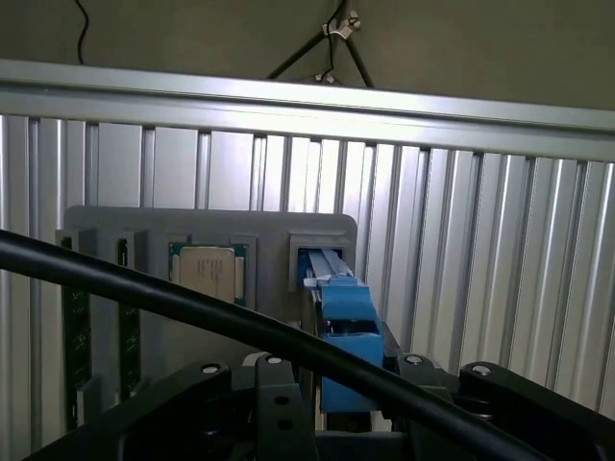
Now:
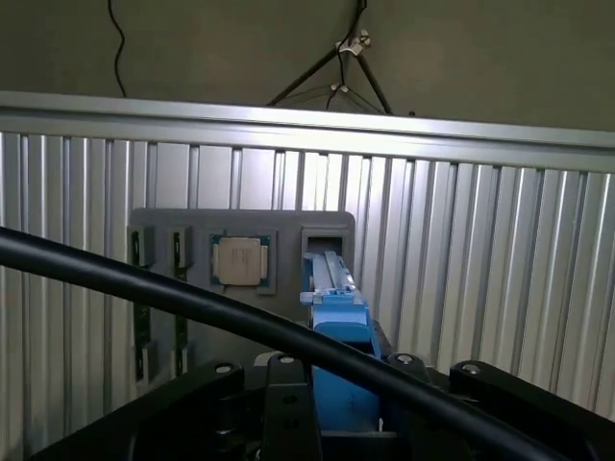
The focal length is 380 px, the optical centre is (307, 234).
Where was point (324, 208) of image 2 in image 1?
[316, 210]
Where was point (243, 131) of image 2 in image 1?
[212, 109]
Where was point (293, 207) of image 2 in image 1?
[277, 209]
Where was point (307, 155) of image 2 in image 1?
[295, 140]
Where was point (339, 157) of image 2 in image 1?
[335, 143]
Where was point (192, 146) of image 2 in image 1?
[146, 128]
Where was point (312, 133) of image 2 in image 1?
[300, 112]
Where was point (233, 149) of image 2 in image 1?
[200, 132]
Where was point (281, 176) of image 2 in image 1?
[261, 168]
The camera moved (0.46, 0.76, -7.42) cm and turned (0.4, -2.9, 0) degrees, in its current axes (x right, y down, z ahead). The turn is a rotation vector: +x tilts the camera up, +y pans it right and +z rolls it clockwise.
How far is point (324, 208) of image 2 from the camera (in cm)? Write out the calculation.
Match in image 1: (316, 210)
Lens distortion: small
Corrected for the turn = (316, 210) rotated by (-0.4, 2.9, 0) degrees = (335, 213)
Disparity in x = 335 − 324 = 11 px
Pixels from centre = 335 − 307 = 28 px
Depth = (focal length × move right − pixels from centre × move ahead) / disparity = (380 × 0.46 − 28 × (-7.42)) / 11 = (174.8 − (-207.76)) / 11 = 382.56 / 11 = 34.8 cm
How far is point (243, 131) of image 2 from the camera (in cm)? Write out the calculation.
Match in image 1: (212, 109)
Lens distortion: small
Corrected for the turn = (212, 109) rotated by (-0.4, 2.9, 0) degrees = (232, 113)
Disparity in y = 113 − 131 = -18 px
Pixels from centre = 113 − 234 = -121 px
Depth = (focal length × move down − pixels from centre × move ahead) / disparity = (380 × 0.76 − (-121) × (-7.42)) / (-18) = (288.8 − 897.82) / (-18) = -609.02 / (-18) = 33.8 cm
